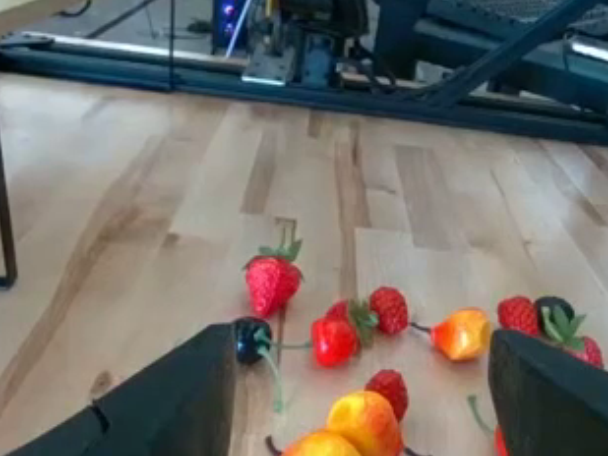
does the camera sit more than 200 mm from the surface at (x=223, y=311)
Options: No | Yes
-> Yes
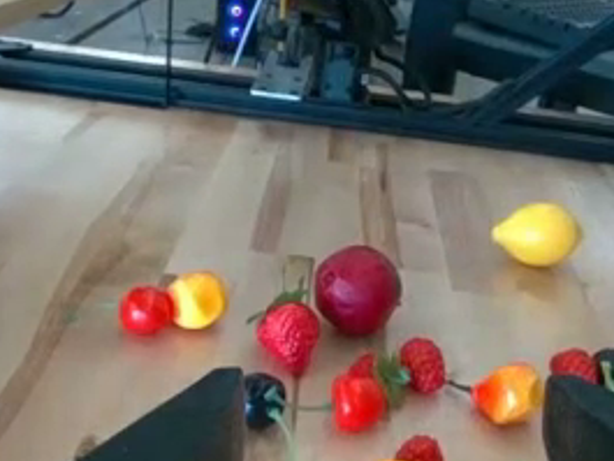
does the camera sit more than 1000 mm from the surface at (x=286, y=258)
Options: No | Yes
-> No
